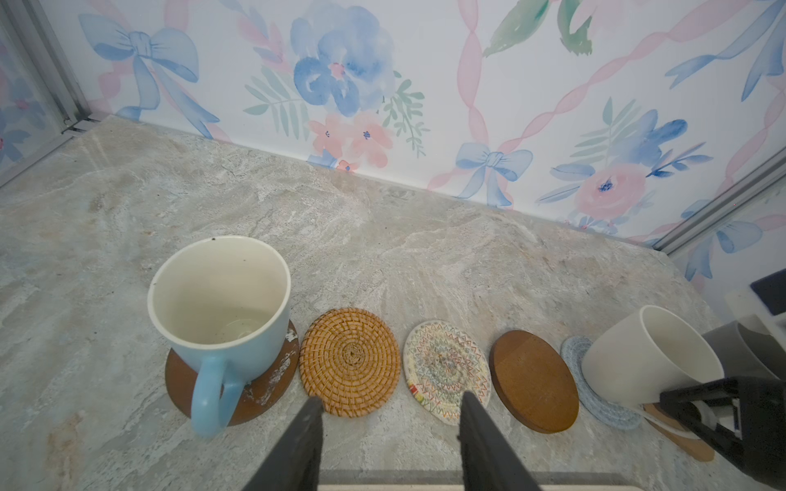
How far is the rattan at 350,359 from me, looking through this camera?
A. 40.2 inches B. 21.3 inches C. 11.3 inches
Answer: C. 11.3 inches
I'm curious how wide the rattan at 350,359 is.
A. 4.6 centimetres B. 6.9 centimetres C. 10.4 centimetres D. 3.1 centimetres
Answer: C. 10.4 centimetres
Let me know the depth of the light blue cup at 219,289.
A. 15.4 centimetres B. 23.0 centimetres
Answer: B. 23.0 centimetres
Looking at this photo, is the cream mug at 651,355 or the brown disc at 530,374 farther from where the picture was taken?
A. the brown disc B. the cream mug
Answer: A. the brown disc
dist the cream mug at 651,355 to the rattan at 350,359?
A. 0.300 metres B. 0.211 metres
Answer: A. 0.300 metres
